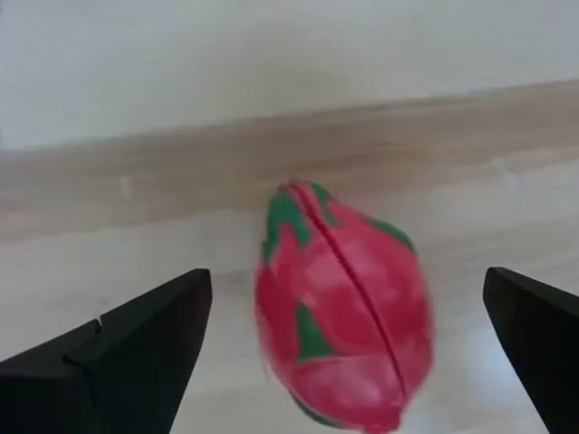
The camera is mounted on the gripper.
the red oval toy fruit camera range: 8 cm.
